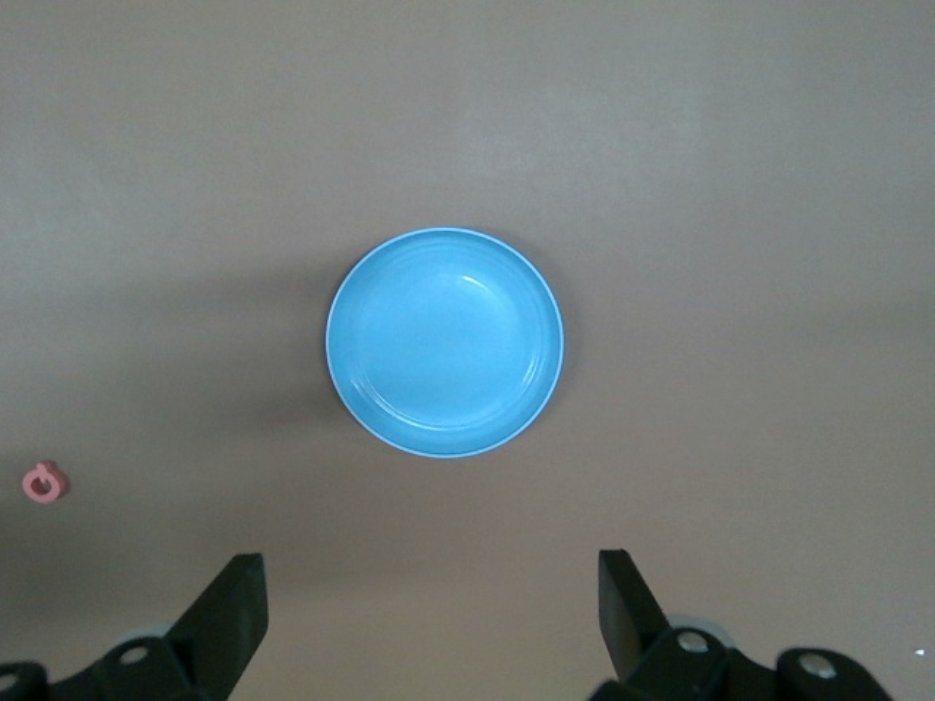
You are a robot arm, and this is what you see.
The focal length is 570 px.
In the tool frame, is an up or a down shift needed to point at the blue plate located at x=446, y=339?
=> up
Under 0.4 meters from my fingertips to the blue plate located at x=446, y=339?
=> yes
